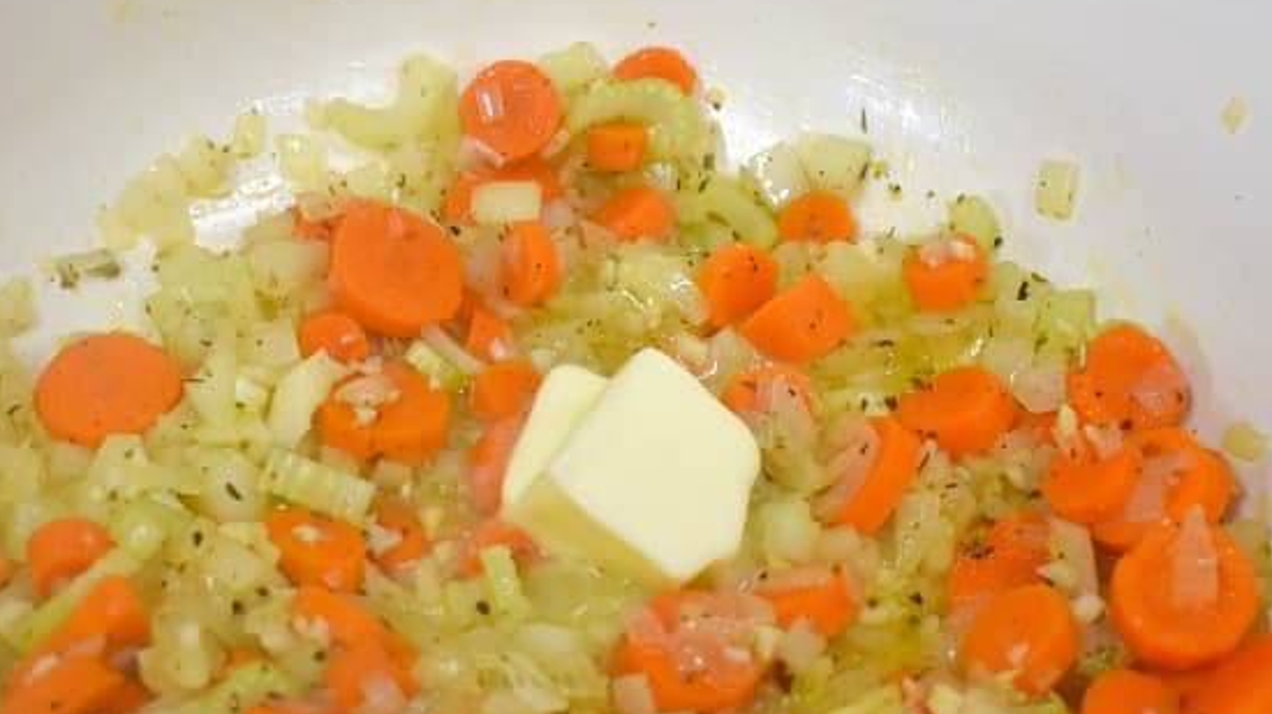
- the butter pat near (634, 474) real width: 1.4 inches
